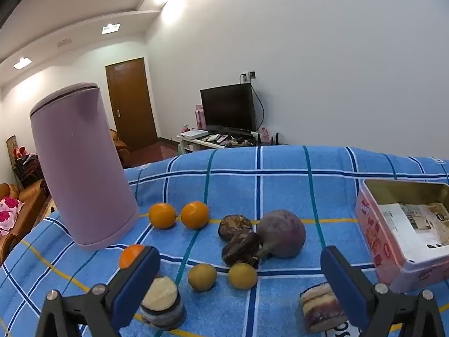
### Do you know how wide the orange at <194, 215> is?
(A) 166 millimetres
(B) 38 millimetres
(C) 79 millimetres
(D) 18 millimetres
B

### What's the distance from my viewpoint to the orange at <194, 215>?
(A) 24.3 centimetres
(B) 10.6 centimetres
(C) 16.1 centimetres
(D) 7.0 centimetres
A

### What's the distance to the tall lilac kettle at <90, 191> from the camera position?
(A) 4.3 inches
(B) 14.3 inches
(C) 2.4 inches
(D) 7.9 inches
D

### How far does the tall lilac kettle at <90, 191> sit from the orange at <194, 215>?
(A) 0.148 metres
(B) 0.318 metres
A

